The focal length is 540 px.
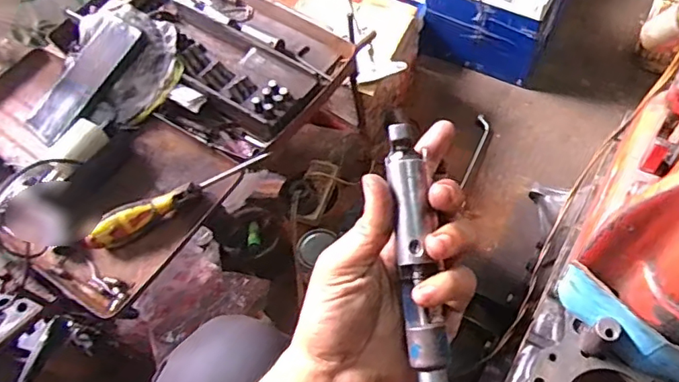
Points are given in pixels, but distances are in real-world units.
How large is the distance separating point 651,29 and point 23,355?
2.776 feet

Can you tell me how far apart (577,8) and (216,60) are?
95.0cm

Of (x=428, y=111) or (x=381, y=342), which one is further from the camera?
(x=428, y=111)

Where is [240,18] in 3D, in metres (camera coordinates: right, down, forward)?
(-0.127, -0.229, 0.742)

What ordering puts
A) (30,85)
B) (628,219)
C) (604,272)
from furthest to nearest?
1. (30,85)
2. (604,272)
3. (628,219)

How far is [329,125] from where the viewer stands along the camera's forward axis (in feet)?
3.284

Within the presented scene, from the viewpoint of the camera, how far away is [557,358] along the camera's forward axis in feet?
1.690

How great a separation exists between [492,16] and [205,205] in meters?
0.682

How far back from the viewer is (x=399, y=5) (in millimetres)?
1003

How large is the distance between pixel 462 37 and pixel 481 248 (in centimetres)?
45.1

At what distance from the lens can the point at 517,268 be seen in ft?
3.094

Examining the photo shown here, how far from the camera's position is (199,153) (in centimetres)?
63.9

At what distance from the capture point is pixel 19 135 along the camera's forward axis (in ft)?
2.311

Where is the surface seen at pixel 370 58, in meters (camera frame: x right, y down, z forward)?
(0.058, -0.228, 0.932)

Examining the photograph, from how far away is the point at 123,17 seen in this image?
0.691 metres

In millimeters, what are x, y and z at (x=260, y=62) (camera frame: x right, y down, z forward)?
(-91, -153, 664)

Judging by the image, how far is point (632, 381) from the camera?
50.1cm

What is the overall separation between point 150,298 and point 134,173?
8.22 inches

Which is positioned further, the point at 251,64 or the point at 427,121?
the point at 427,121

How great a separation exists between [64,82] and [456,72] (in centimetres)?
75.0

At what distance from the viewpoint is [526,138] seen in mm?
1020

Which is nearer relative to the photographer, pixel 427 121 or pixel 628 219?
pixel 628 219

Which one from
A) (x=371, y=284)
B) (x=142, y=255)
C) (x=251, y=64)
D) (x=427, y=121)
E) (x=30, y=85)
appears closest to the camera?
(x=371, y=284)
